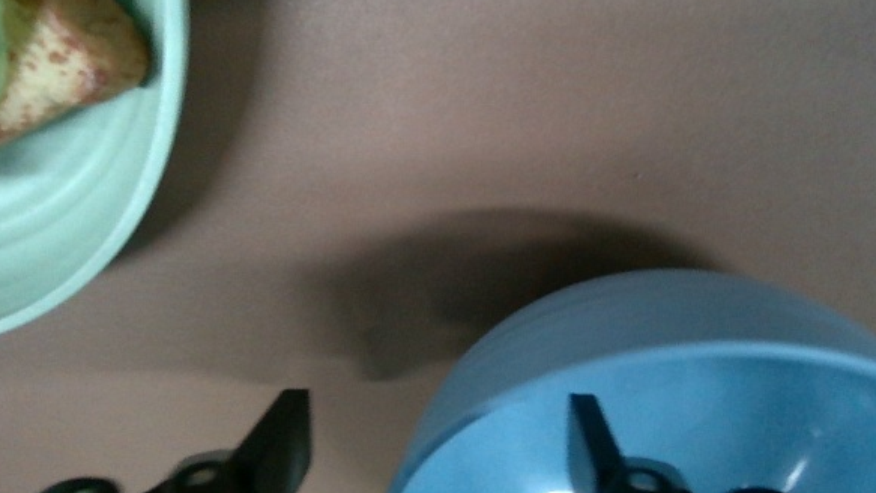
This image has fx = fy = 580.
The along-axis distance from the fingertips to the blue bowl at (709, 403) works out to 5 mm.
Relative to my fingers, the blue bowl at (709, 403) is on my right.
